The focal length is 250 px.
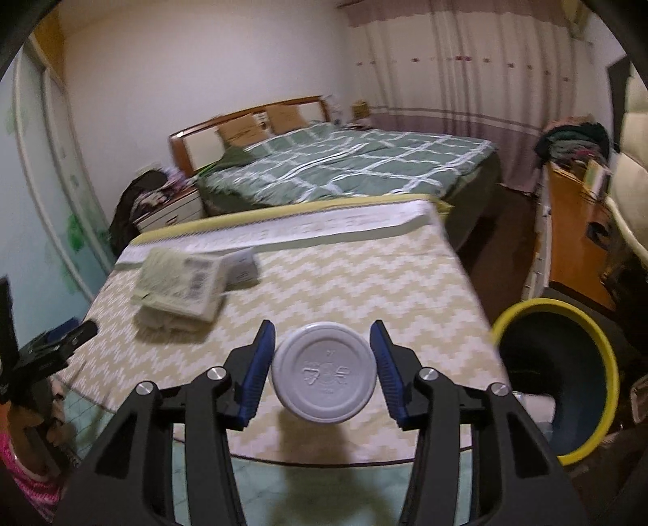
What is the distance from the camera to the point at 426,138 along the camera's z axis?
5.537 ft

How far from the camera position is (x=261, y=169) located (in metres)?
1.472

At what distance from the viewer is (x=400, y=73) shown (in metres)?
2.292

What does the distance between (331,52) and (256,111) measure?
151.5cm

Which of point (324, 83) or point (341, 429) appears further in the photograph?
point (324, 83)

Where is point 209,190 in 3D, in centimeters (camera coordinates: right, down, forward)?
(-83.3, -56.4, 167.1)

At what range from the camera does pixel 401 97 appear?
98.25 inches

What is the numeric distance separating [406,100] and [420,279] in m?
3.180

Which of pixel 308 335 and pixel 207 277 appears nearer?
pixel 308 335

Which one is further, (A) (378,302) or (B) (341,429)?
(A) (378,302)

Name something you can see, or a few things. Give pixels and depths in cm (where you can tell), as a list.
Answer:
- bottle (322, 380): 9.4 cm
- bin (554, 380)

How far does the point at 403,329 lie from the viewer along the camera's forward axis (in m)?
0.220

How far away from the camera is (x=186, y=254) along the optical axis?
27.3 cm

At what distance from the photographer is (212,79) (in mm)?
1791

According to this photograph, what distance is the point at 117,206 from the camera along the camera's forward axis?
1.571 meters

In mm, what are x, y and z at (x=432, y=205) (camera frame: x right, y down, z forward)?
(184, -99, 373)

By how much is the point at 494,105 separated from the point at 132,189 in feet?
11.641

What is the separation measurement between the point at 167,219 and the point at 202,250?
5.660 feet
